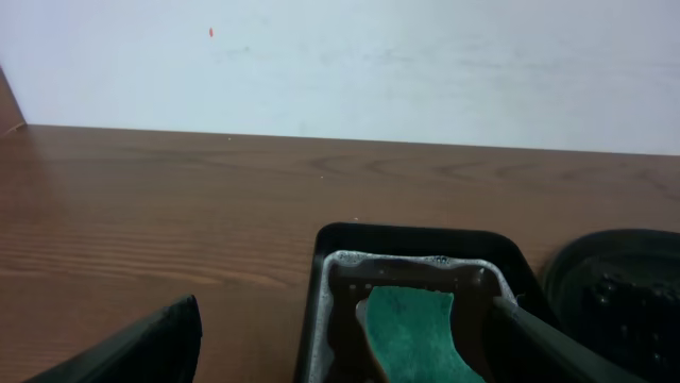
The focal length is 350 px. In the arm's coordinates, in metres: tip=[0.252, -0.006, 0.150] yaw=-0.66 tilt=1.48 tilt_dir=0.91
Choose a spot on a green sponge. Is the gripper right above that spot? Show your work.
Green sponge: pixel (428, 366)
Going straight down, the gripper lands: below the image
Gap right in the image ≈ 0.067 m
Gap up in the image ≈ 0.074 m
Image right, in the arm's axes = (cos(yaw), sin(yaw)) = (cos(-0.66), sin(-0.66)) = (0.790, -0.613)
Image up, in the arm's axes = (-sin(yaw), cos(yaw)) = (0.613, 0.790)
Move = gap right × image right + gap up × image up = 0.067 × (0.790, -0.613) + 0.074 × (0.613, 0.790) = (0.098, 0.017) m
Goal = tip + move = (0.252, -0.006) + (0.098, 0.017) = (0.350, 0.011) m
Length of the move = √(0.098² + 0.017²) = 0.099 m
Lined up (within 0.02 m)? 0.099 ≥ 0.02, so no
